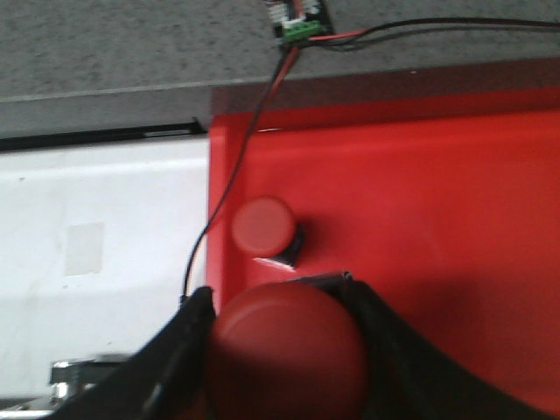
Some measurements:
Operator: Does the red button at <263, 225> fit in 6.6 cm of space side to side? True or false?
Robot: true
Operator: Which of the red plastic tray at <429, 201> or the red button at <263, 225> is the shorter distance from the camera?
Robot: red button
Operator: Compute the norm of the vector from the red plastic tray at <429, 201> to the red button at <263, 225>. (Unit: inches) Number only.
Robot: 5.5
